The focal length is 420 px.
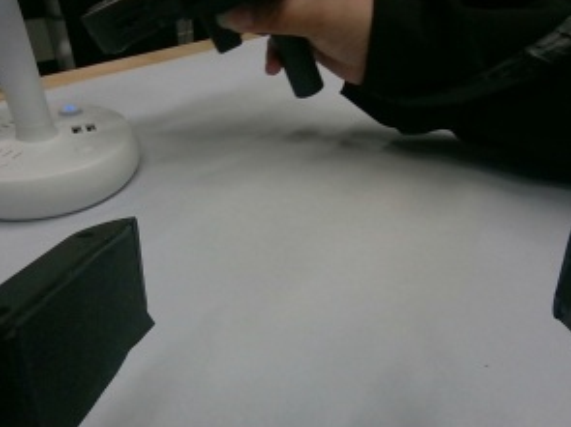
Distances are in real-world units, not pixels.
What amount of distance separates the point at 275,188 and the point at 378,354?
145mm

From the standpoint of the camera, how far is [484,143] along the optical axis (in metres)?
0.32

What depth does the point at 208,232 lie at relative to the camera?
0.25m

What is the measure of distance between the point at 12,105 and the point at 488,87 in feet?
0.98

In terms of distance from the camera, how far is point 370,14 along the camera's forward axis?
27.0 cm

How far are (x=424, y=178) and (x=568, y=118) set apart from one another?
0.334 feet

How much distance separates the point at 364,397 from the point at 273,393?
0.04m

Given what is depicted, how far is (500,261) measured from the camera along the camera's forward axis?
24.0 cm

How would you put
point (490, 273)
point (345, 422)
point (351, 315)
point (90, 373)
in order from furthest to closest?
point (490, 273)
point (351, 315)
point (345, 422)
point (90, 373)

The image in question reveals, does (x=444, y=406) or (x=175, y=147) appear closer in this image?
(x=444, y=406)

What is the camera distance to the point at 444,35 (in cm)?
26.7

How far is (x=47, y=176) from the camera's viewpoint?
0.790 feet

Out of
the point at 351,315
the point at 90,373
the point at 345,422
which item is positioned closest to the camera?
the point at 90,373

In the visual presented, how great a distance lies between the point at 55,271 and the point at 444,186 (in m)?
0.29

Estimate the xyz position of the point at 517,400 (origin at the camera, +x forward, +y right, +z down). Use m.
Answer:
(0.168, 0.097, 0.078)

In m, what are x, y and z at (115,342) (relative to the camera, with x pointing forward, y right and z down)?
(0.083, -0.033, 0.025)

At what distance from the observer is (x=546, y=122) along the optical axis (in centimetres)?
27.5

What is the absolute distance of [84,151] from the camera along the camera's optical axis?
10.40 inches

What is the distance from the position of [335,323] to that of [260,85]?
336mm

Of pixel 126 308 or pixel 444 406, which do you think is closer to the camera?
pixel 126 308

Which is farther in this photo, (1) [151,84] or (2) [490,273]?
(1) [151,84]

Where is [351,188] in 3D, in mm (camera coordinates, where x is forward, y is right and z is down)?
(300, 48, -18)

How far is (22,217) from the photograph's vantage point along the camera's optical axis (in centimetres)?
24.8
